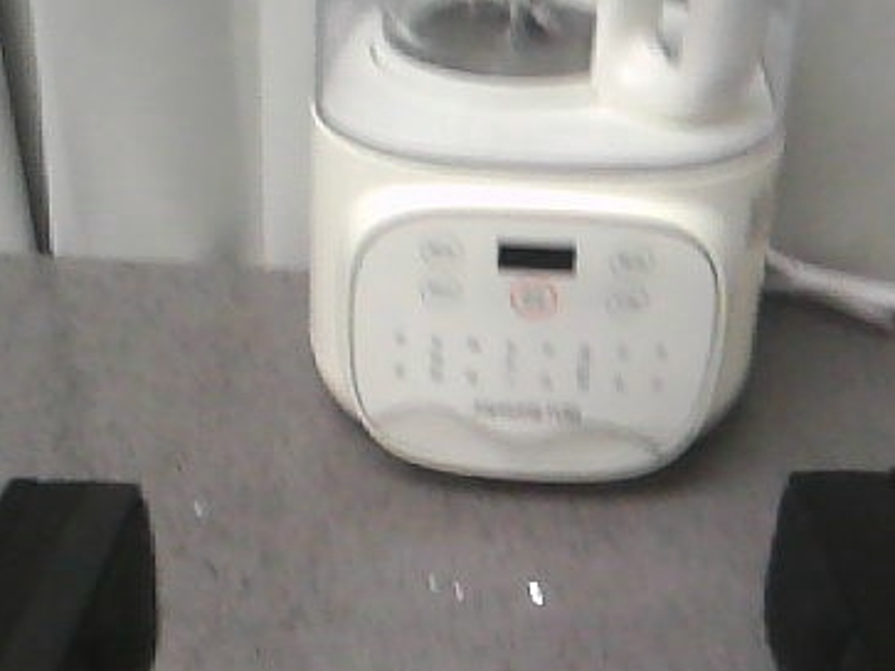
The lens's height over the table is 37.5 centimetres.
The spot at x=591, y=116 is 17.3 centimetres above the table.
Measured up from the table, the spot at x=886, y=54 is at 14.1 centimetres.
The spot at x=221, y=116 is 8.7 centimetres above the table.
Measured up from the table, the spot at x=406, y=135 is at 17.0 centimetres.
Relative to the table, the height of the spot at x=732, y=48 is 20.5 centimetres.
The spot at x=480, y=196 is 15.4 centimetres above the table.
